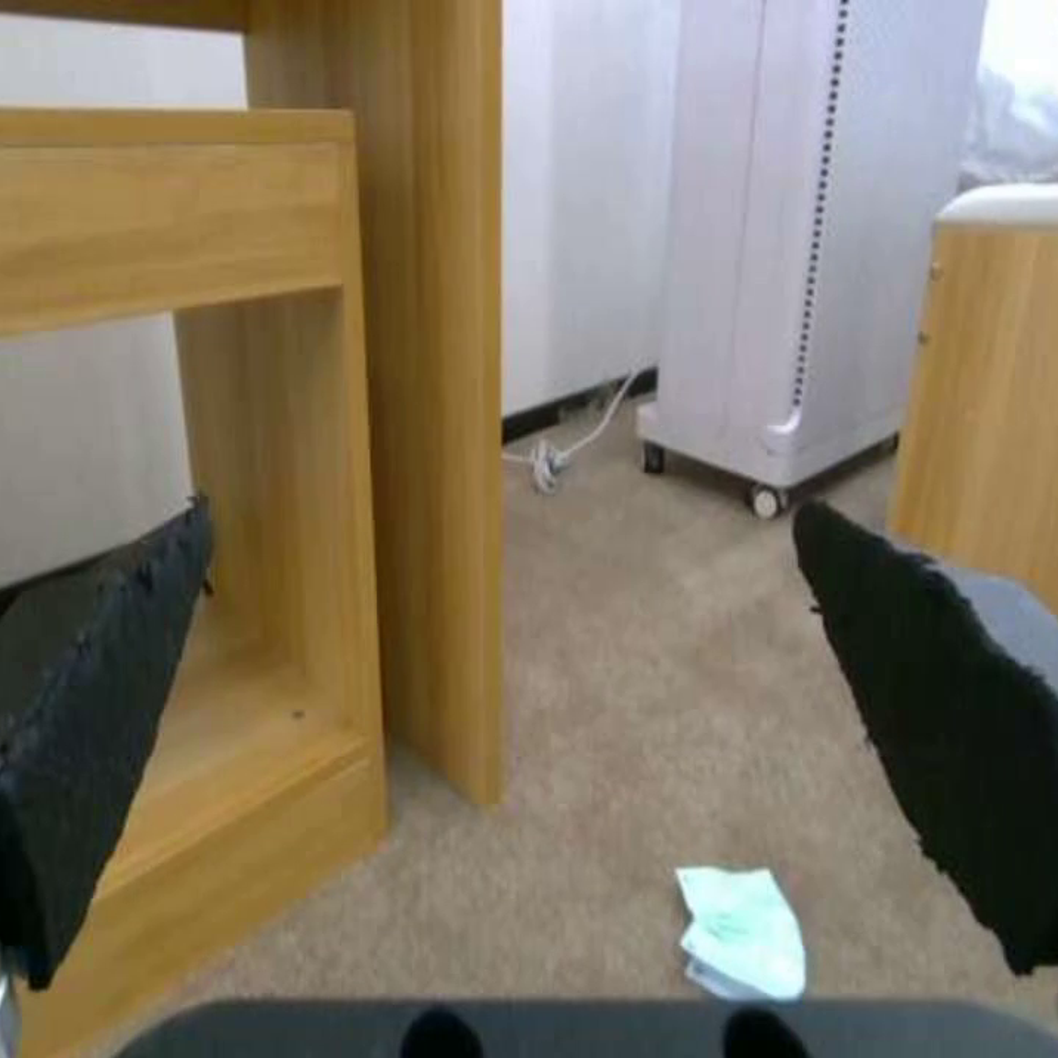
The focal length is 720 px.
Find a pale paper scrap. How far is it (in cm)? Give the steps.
Location: (743, 928)
Edges: (683, 934), (800, 931)
Apparent span = √((800 - 683)² + (934 - 931)²) = 117 px
True span ≈ 10.0 cm
Distance from the camera = focal length · true span / apparent span = 720 · 10.0 / 117 = 61.5 cm
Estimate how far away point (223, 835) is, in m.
0.599
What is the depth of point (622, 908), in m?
0.647
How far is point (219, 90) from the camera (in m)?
1.095
